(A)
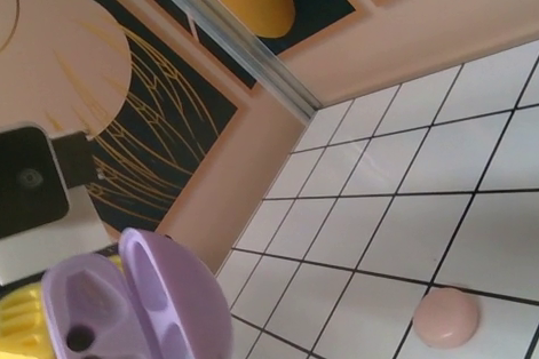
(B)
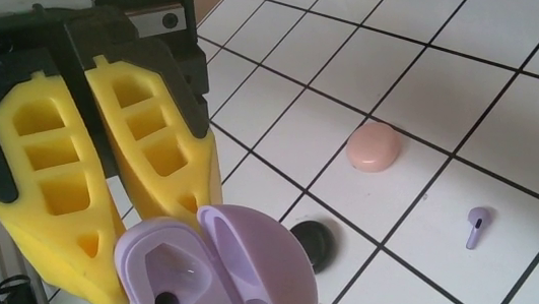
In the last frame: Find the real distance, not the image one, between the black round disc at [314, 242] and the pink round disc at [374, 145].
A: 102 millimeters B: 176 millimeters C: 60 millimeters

A: 102 millimeters

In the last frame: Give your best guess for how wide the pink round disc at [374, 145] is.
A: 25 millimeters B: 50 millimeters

B: 50 millimeters

